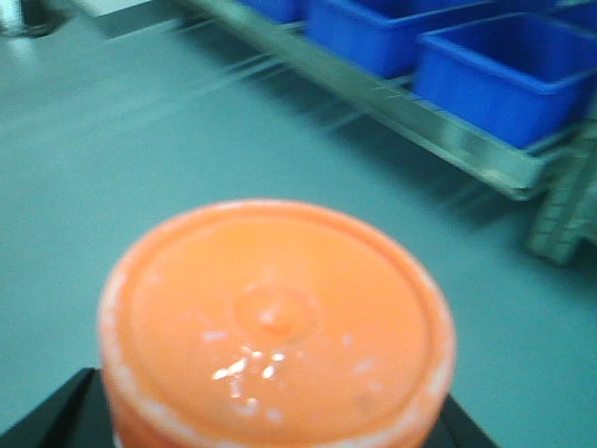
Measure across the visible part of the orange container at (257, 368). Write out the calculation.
Actual span ~ 5.2 cm
Edges: (101, 368), (453, 368)
Span in pixels = 453 - 101 = 352 px
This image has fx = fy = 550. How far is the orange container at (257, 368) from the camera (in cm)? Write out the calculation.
Depth = focal length * actual span / span in pixels = 550 * 5.2 / 352 = 8.1 cm
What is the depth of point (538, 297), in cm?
140.5
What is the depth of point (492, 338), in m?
1.32
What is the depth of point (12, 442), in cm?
8.7
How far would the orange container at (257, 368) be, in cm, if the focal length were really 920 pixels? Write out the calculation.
Depth = focal length * actual span / span in pixels = 920 * 5.2 / 352 = 13.6 cm
